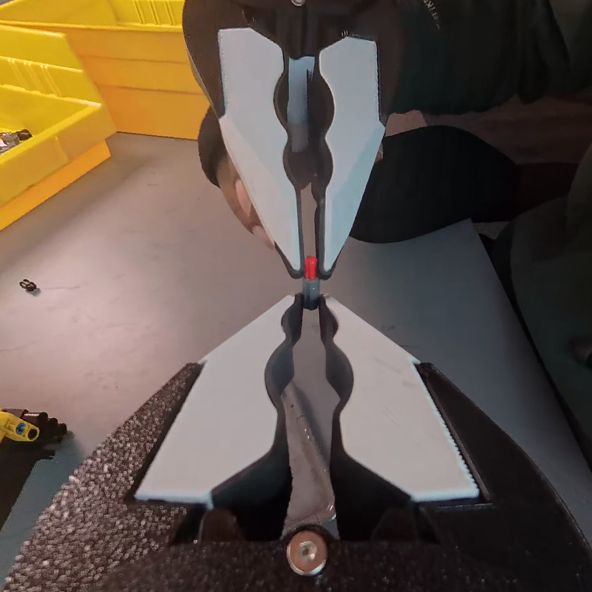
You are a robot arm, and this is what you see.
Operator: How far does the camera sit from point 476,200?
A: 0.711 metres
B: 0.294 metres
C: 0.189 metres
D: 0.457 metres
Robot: B
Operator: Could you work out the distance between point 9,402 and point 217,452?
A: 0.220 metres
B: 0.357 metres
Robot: A
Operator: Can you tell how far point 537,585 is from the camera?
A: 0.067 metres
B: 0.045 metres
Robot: B
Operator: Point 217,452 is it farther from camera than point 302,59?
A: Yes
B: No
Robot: B
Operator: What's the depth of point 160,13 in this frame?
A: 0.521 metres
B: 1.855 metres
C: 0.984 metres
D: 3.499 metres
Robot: A
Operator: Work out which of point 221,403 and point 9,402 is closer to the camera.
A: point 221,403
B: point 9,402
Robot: A
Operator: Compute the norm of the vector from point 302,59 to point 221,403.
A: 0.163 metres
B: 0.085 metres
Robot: A
